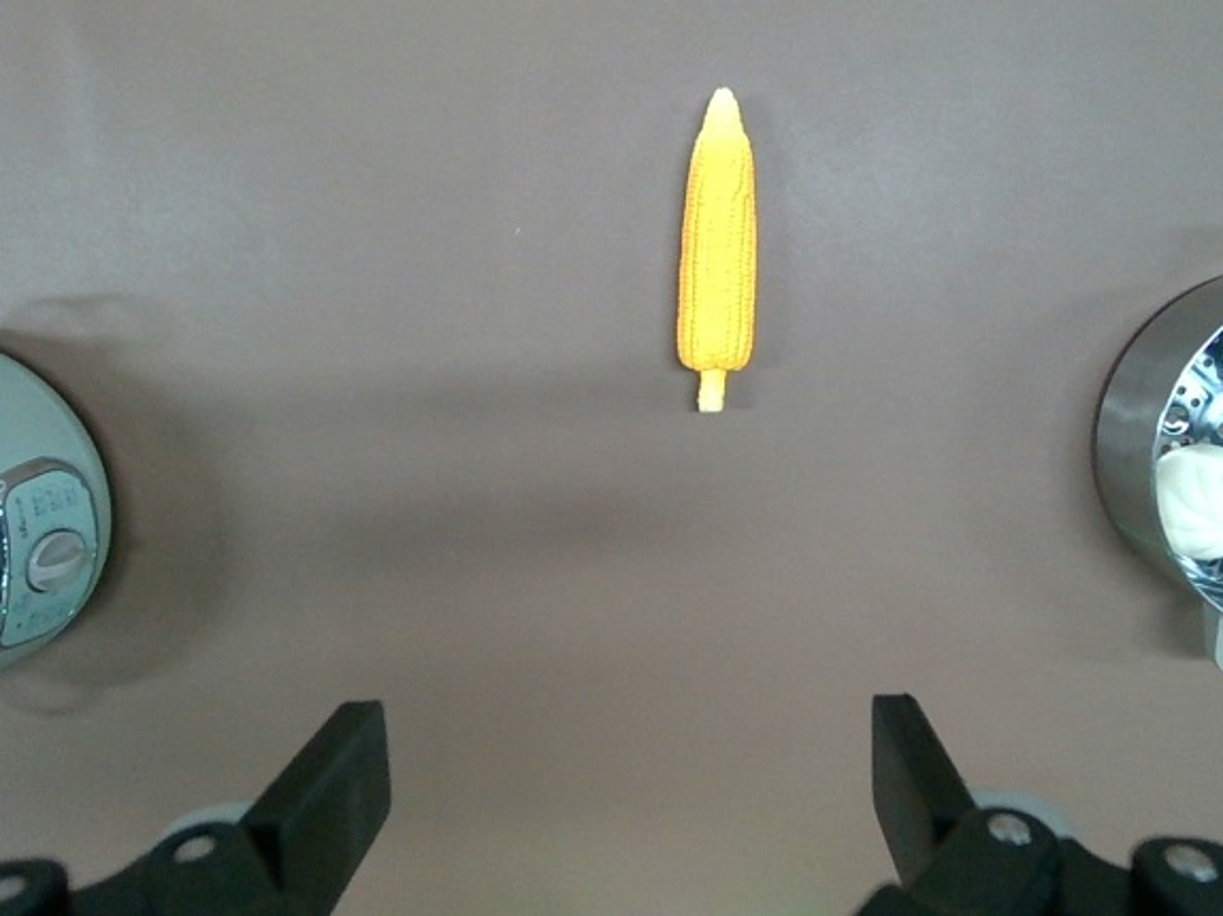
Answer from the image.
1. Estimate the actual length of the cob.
207 mm.
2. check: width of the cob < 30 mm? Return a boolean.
False
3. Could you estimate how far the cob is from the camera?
527 mm.
